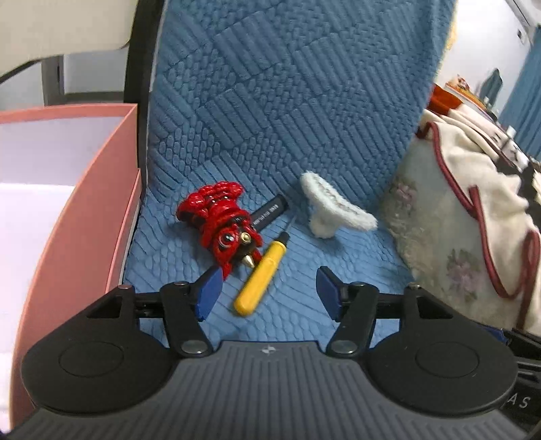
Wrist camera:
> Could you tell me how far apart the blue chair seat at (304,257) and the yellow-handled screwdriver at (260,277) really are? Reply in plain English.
The direct distance between the blue chair seat at (304,257) and the yellow-handled screwdriver at (260,277) works out to 0.080 metres.
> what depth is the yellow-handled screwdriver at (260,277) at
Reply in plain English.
Along the camera's viewing axis, the yellow-handled screwdriver at (260,277) is 0.250 metres out.
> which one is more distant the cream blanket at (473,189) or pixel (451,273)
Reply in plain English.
Given the cream blanket at (473,189) and pixel (451,273), the farther one from the lens is pixel (451,273).
